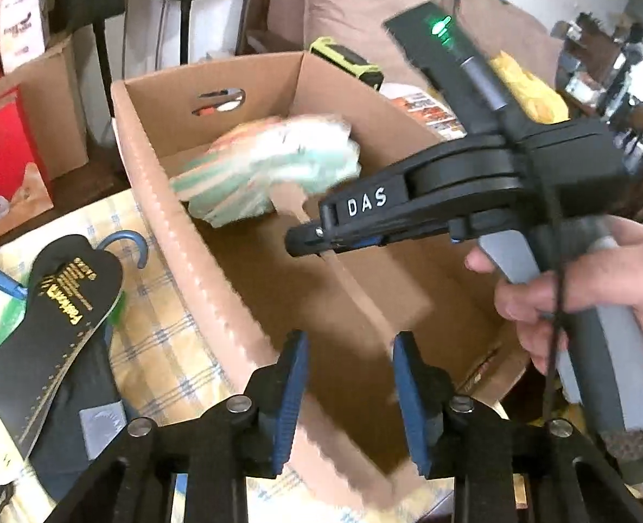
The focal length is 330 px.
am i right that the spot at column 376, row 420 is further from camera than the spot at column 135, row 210 nope
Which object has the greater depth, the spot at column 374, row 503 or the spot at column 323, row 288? the spot at column 323, row 288
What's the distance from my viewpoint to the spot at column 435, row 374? 91 millimetres
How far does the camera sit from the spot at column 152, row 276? 250 millimetres
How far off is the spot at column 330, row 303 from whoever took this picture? 262 millimetres
